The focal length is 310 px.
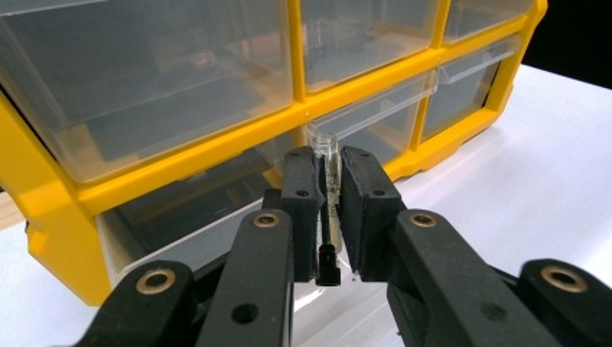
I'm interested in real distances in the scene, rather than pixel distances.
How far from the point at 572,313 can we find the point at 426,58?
20.3 centimetres

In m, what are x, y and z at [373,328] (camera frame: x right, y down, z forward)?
(0.043, 0.099, 0.200)

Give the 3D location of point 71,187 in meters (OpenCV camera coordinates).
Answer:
(-0.097, 0.006, 0.129)

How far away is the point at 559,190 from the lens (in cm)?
28.2

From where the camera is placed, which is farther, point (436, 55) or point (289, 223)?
point (436, 55)

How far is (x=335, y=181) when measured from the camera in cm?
10.3

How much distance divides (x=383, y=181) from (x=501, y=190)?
0.826ft

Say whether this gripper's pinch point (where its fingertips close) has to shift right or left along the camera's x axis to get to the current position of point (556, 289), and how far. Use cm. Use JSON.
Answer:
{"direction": "right", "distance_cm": 3.7}

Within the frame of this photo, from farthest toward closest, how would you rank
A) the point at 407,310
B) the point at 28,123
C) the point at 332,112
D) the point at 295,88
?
the point at 332,112, the point at 295,88, the point at 28,123, the point at 407,310

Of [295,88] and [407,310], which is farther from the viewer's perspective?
[295,88]

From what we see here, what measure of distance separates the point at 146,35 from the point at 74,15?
22mm

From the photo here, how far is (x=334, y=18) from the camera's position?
0.166 m

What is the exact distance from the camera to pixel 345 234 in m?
0.094

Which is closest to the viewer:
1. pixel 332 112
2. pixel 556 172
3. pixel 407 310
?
pixel 407 310

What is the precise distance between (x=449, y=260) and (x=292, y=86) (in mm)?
133

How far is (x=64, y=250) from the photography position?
132 millimetres

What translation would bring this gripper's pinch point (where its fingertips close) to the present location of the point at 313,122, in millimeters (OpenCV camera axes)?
(-5, -33, 78)

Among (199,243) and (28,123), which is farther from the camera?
(199,243)

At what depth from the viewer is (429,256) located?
0.206ft

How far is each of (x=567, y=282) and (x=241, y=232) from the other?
6.7 centimetres

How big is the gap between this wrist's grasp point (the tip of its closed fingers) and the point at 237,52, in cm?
7.8

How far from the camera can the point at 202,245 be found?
0.147 metres

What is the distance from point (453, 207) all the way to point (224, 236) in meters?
0.208

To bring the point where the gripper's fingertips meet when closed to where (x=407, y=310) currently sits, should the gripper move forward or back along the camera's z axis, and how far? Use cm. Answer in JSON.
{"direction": "back", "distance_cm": 4.0}

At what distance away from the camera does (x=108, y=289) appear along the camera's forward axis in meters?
0.156

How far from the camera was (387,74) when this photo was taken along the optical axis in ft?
0.677

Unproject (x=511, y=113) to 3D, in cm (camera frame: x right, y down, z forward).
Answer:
(24.8, -7.3, 37.6)
